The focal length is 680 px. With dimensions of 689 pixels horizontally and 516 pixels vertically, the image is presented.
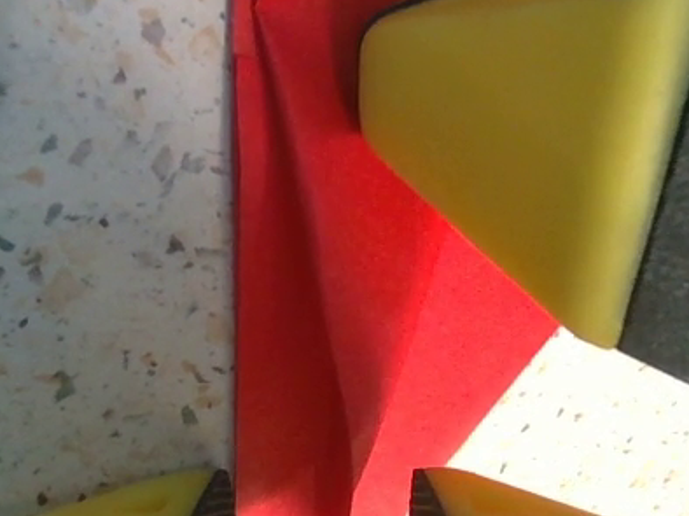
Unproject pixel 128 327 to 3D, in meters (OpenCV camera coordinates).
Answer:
(-0.025, 0.008, 0.079)

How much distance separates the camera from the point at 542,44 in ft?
0.20

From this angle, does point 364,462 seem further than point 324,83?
Yes

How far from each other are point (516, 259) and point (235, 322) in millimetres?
36

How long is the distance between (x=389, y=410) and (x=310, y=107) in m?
0.05

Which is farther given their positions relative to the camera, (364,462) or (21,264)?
(364,462)

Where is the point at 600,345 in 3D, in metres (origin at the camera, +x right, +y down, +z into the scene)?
(0.025, 0.009, 0.068)

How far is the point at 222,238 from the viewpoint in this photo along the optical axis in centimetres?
8.3

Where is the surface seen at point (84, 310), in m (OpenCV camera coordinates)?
(-0.029, 0.006, 0.075)

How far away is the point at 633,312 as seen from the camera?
0.07m

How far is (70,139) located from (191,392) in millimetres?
35

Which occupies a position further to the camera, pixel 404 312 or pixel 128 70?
pixel 404 312

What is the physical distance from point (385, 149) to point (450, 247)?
0.03m

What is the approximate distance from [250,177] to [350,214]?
1.5 cm

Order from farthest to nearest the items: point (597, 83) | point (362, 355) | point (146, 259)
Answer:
point (362, 355)
point (146, 259)
point (597, 83)

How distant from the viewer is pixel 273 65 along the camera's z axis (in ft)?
0.26

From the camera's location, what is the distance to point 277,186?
83mm

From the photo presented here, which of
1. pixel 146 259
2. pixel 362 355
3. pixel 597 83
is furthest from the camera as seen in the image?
pixel 362 355

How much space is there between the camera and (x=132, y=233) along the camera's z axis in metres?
0.08

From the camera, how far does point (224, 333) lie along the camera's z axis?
86 mm

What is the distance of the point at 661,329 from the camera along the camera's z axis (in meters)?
0.07

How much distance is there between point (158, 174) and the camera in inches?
2.98
